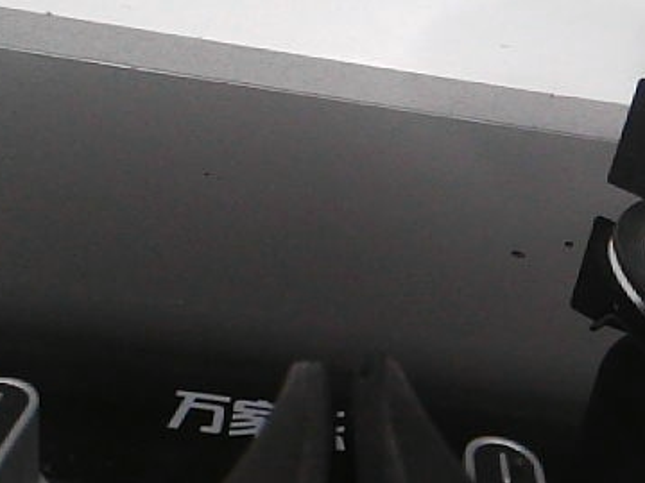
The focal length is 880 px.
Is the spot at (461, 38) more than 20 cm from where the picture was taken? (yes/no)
Yes
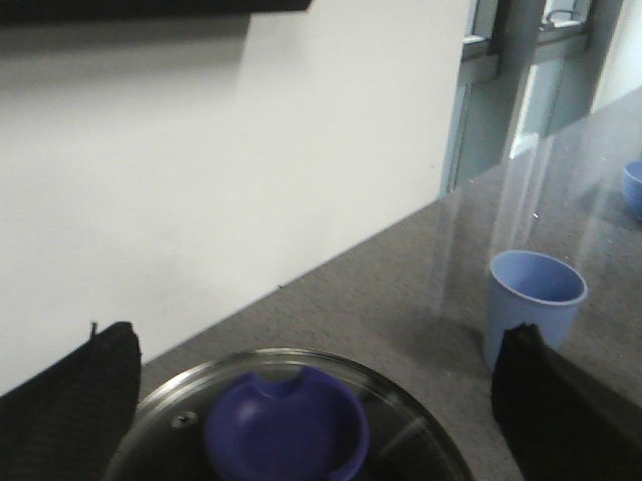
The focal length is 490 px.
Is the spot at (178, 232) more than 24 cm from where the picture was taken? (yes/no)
Yes
